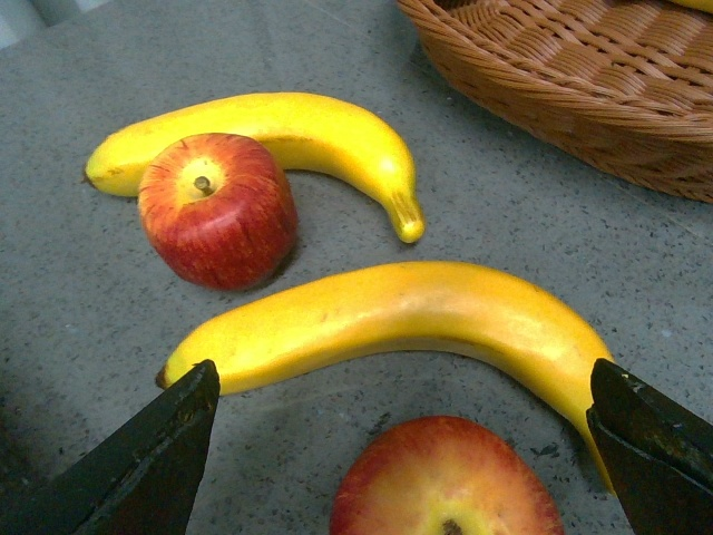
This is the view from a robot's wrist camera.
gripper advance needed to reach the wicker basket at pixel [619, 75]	8.8 inches
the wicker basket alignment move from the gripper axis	6.2 inches right, 1.5 inches up
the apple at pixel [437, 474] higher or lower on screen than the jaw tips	lower
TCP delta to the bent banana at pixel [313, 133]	1.2 inches left, 0.7 inches up, 6.4 inches forward
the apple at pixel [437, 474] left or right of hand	right
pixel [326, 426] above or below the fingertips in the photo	below
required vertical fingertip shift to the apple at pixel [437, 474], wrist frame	1.6 inches down
